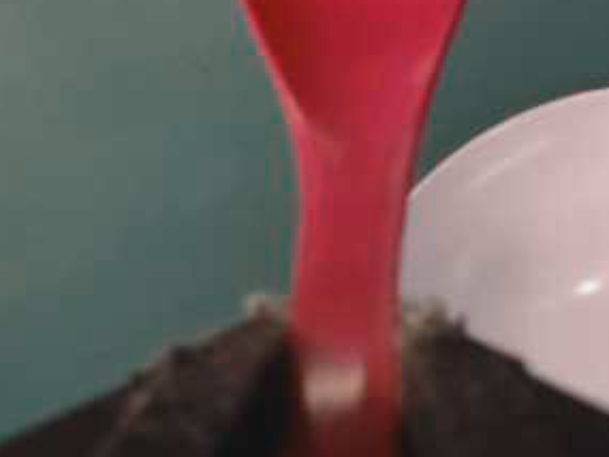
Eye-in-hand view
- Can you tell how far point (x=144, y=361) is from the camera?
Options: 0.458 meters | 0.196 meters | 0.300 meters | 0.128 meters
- 0.458 meters
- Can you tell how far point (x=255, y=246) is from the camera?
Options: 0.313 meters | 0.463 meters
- 0.463 meters
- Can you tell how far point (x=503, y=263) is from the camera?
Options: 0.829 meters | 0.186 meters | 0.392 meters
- 0.392 meters
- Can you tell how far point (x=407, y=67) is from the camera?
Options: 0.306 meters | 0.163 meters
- 0.163 meters
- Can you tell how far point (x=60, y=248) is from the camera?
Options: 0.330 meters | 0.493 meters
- 0.493 meters
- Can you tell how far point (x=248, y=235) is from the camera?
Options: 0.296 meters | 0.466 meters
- 0.466 meters
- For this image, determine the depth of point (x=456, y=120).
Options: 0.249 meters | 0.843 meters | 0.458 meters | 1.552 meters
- 0.458 meters
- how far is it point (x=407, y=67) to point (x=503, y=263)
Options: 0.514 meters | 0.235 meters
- 0.235 meters
